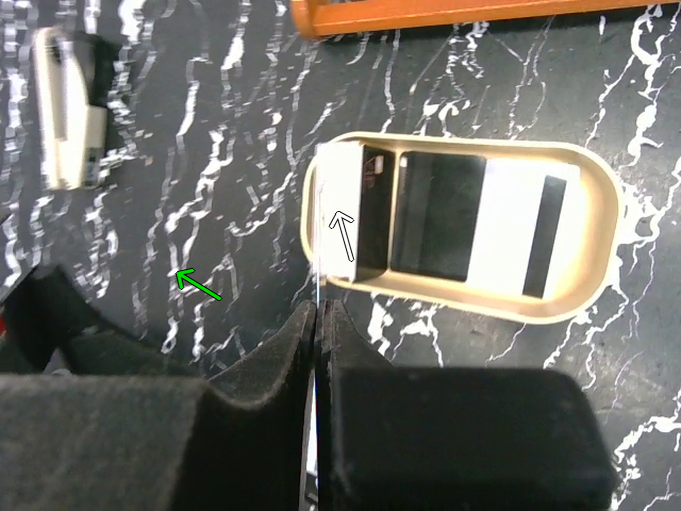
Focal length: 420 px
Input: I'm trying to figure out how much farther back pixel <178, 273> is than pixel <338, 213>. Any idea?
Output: 5.5 in
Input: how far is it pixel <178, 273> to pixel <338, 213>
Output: 8.4 in
